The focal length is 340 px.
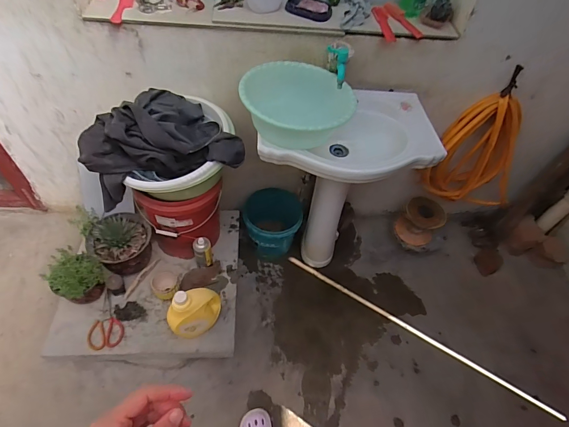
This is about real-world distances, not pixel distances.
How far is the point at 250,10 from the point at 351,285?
4.010 feet

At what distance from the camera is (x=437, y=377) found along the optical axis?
1.41m

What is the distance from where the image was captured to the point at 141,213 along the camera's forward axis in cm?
134.0

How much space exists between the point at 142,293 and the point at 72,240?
0.69 metres

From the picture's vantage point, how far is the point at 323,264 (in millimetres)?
1656

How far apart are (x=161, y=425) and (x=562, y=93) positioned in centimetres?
162.6

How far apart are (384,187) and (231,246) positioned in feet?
2.47

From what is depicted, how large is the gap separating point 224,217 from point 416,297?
98.6 cm

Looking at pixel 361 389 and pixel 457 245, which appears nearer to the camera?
pixel 361 389

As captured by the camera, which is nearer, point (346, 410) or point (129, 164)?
point (129, 164)

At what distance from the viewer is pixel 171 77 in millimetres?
1194

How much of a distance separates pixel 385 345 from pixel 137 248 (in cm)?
109.2

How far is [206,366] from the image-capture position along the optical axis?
4.421ft

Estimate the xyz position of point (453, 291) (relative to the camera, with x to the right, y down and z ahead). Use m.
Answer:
(0.818, 0.376, 1.653)

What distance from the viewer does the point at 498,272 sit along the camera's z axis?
1722 mm

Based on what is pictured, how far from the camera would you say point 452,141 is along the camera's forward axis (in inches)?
54.44

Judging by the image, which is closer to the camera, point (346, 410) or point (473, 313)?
point (346, 410)

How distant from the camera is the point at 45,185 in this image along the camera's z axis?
159.3cm

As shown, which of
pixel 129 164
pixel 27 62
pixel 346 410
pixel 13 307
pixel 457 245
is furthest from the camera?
pixel 457 245

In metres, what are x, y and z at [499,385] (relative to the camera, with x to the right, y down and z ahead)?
(0.896, 0.714, 1.419)

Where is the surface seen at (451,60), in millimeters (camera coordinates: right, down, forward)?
(564, -519, 1155)

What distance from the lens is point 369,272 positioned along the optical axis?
5.547ft

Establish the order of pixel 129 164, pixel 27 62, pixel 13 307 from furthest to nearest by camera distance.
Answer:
1. pixel 13 307
2. pixel 27 62
3. pixel 129 164
